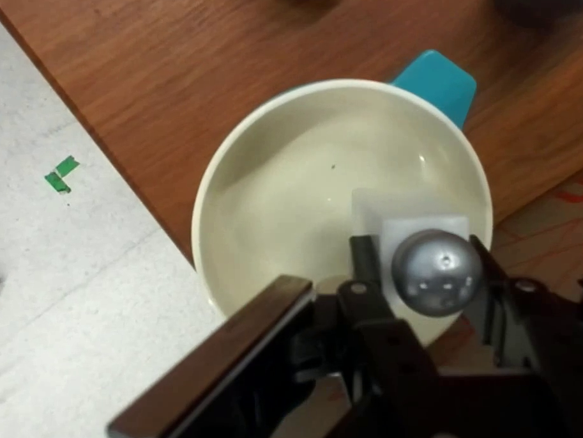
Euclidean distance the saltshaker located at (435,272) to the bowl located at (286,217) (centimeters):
11.7
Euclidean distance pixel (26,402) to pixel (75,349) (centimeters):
17.5
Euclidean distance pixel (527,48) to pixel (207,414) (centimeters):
22.9
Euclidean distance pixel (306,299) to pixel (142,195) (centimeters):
15.5
